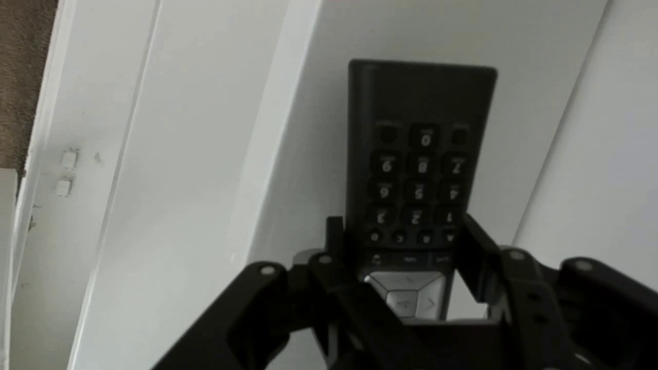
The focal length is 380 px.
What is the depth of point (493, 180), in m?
0.285
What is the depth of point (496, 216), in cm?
30.9
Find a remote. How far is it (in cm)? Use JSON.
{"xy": [419, 102], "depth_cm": 12.1}
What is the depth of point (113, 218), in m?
0.389
